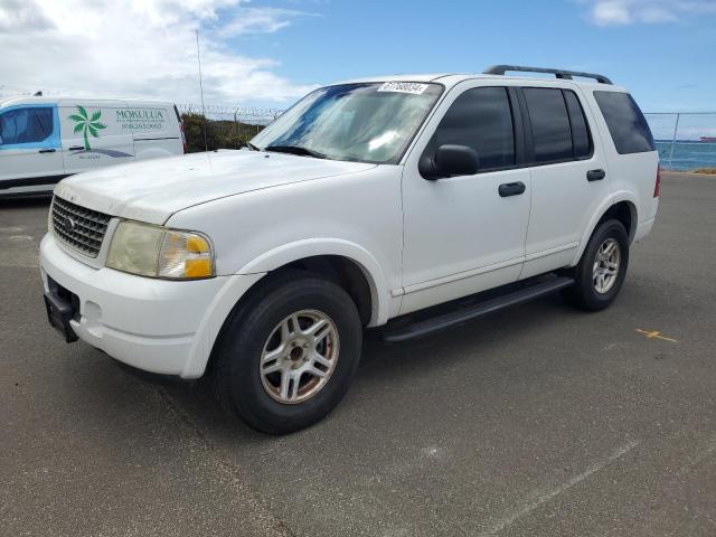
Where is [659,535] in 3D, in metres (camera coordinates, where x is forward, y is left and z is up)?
(2.32, -1.19, -1.06)

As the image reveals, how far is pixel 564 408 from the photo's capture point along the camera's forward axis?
3.34 metres

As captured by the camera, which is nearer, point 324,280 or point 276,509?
point 276,509

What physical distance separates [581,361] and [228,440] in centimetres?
243

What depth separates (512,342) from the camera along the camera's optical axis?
4355 mm

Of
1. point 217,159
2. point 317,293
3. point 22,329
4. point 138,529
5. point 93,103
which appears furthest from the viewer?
point 93,103

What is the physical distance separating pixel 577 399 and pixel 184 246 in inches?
94.6

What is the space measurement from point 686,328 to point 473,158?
2736 millimetres

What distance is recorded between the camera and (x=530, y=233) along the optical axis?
13.5 feet

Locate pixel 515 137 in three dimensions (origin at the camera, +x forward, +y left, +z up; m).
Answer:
(4.00, -1.07, 0.90)

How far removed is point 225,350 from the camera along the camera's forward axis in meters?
2.74

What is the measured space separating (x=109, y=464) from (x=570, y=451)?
2221mm

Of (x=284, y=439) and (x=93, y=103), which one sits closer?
(x=284, y=439)

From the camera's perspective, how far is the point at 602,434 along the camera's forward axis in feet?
10.1

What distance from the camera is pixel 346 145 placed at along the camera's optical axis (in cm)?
358

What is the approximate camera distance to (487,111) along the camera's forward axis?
12.7ft

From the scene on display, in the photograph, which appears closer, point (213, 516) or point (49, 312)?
point (213, 516)

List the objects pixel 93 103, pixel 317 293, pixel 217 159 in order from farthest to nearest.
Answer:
pixel 93 103
pixel 217 159
pixel 317 293

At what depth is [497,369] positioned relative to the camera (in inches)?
152

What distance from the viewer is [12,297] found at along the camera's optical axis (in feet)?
17.2

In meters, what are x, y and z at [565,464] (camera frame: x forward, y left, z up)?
(2.79, -0.99, -0.93)

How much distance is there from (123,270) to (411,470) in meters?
1.61

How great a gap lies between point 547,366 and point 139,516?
2680 mm
